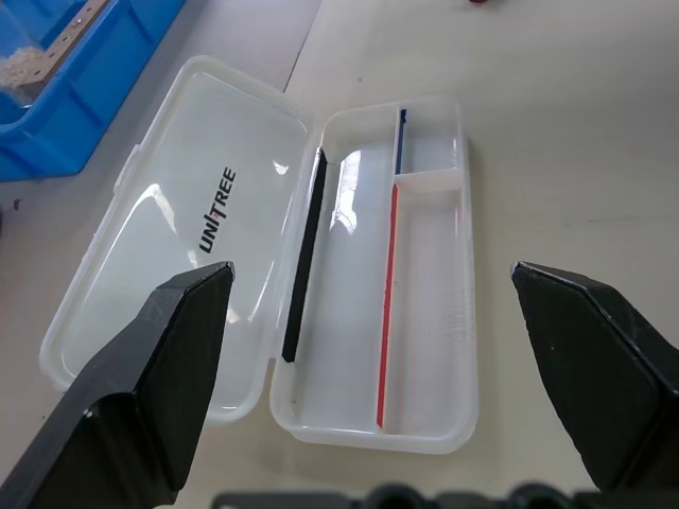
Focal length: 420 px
(1) Which is at a greater distance from the camera, point (263, 464) or point (340, 77)?
Solution: point (340, 77)
(2) Depth reading at point (234, 93)? Round it.
Solution: 25cm
(3) Depth ordering question: point (106, 281) in front of point (405, 179) relative to the camera? Answer yes or no.
Solution: yes
(4) How far away from the viewer does point (355, 39) sit? Round it.
Solution: 35cm
(5) the depth at point (306, 373)? Round it.
Solution: 20cm
(6) I need the actual distance from point (106, 281) to point (263, 464), not the on-screen one. Round it.
Solution: 10cm
